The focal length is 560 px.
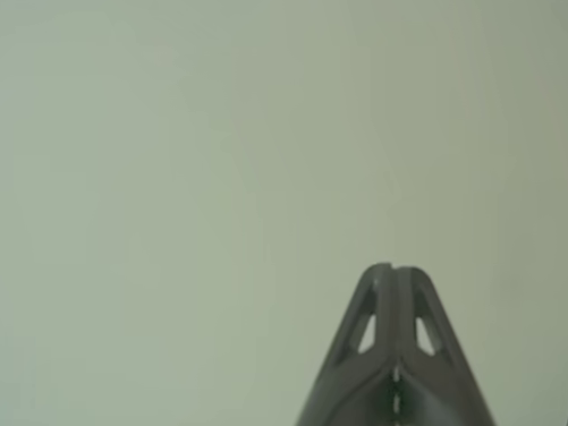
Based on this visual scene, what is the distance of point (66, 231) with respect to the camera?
796mm

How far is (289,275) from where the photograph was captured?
0.804 meters

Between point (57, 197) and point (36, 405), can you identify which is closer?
point (57, 197)

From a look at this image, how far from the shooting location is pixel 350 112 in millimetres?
695

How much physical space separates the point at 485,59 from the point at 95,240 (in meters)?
0.563

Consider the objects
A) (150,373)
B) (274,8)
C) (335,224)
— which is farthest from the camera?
(150,373)

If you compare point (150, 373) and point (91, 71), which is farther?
point (150, 373)

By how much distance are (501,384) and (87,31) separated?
77.9 centimetres

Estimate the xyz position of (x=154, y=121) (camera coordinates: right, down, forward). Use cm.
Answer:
(-15.6, -11.2, 72.5)

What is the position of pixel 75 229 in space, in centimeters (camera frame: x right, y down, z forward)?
(-27.4, 2.3, 79.3)

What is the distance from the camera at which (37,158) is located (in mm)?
754

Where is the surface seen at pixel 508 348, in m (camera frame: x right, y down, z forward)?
(0.354, 0.215, 0.827)

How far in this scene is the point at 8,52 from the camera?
0.701 metres

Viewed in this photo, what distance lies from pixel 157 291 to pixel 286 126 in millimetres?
311

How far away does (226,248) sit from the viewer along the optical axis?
0.794 m

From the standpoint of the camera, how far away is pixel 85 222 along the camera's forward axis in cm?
79.0

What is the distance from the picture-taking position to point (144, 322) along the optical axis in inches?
33.63

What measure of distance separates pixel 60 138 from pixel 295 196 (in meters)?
0.298

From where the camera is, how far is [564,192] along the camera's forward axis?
2.318 feet

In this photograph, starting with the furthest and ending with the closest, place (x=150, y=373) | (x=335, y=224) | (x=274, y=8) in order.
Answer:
(x=150, y=373) > (x=335, y=224) > (x=274, y=8)

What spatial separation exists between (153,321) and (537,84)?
0.628 meters

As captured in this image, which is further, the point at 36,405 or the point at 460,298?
the point at 36,405

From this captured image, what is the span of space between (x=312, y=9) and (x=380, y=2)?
0.258 feet
